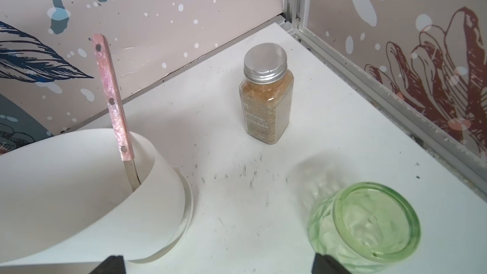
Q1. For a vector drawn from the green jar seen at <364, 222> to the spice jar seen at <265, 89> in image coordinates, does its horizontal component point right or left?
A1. left

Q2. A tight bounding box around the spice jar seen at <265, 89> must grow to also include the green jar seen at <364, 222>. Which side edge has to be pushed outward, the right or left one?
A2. right

